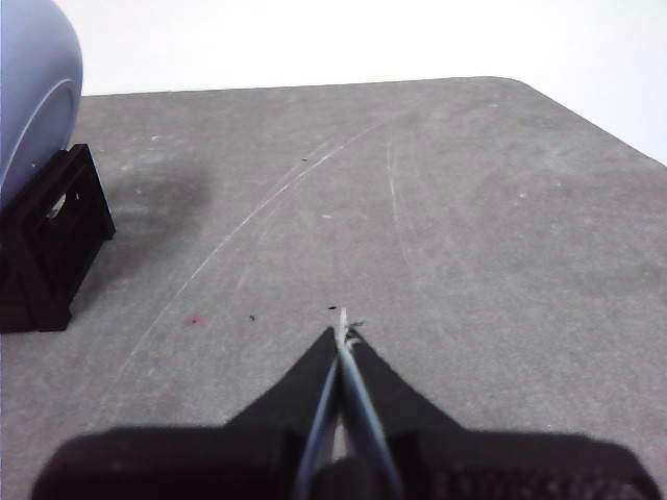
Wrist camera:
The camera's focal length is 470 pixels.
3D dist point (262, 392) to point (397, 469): 7.9 inches
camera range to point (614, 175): 18.9 inches
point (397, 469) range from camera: 2.7 inches
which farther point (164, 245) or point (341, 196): point (341, 196)
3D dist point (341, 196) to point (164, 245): 6.5 inches
